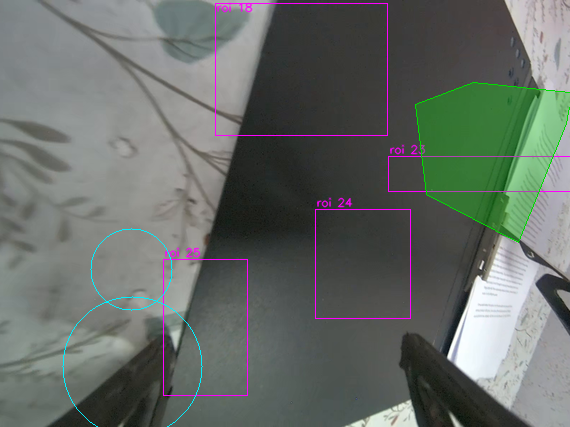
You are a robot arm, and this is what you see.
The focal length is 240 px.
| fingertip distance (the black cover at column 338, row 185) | 74 millimetres |
